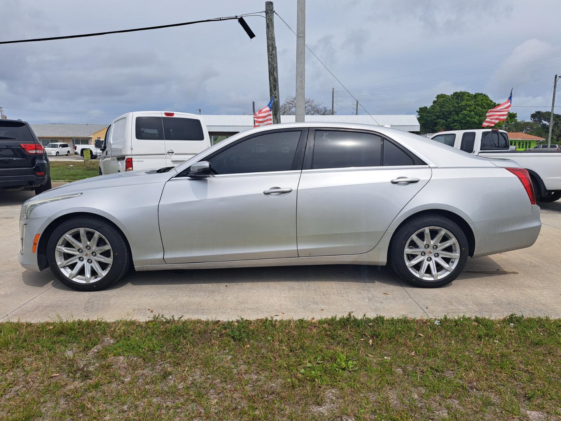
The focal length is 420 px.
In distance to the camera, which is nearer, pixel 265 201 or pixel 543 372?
pixel 543 372

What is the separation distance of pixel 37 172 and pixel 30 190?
0.72 metres

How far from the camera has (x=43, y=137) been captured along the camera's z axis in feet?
238

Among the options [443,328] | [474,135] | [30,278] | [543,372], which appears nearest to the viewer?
[543,372]

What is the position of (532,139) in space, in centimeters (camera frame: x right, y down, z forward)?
(4051, -1142, 6775)

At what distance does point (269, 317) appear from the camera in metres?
3.51

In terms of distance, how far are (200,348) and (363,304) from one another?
5.02 ft

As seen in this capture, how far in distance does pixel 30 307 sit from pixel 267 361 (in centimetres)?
235

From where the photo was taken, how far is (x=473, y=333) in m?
3.17

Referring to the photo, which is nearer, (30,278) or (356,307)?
(356,307)

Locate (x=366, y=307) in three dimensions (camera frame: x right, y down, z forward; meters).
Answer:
(0.76, 0.85, 3.72)

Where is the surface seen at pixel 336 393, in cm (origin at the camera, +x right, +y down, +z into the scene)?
(33, 108, 249)

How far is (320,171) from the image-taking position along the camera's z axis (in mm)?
4133

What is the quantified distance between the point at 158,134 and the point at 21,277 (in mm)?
4290

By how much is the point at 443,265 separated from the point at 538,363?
1.44 metres

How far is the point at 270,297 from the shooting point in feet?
13.0

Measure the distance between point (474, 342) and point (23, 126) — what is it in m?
9.75

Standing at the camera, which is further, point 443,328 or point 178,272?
point 178,272

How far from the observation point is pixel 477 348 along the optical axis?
9.68 feet

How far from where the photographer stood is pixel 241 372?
8.89 ft

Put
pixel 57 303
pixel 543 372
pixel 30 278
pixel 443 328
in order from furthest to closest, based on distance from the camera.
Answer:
pixel 30 278 → pixel 57 303 → pixel 443 328 → pixel 543 372

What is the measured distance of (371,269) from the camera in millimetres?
4855

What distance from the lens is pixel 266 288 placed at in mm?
4207
